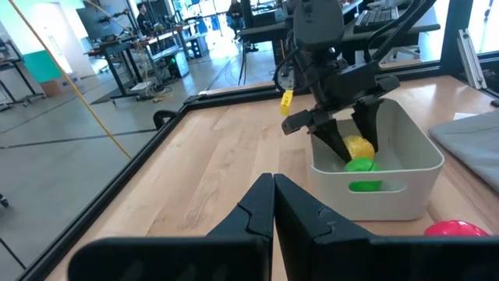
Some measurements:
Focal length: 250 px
> fingertips to the red ball at pixel 449,227, full move in tool frame pls
Report lengths in inches.
I'd say 7.0 inches right, 3.9 inches down and 3.9 inches forward.
> Please estimate the fingertips' distance from the green toy ball at pixel 361,164. Report lengths in inches.
Around 10.2 inches, I'd say.
